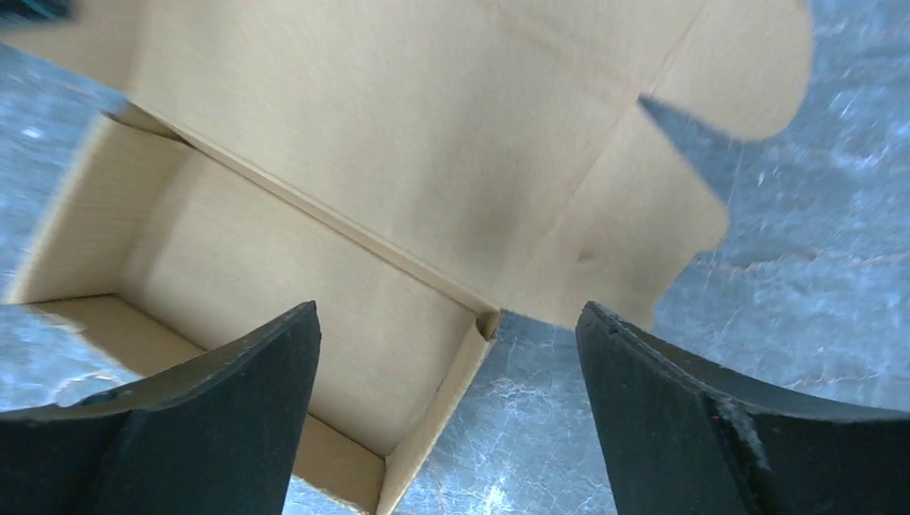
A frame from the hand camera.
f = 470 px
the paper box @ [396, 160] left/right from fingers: left 0.019m
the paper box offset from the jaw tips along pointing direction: 0.053m
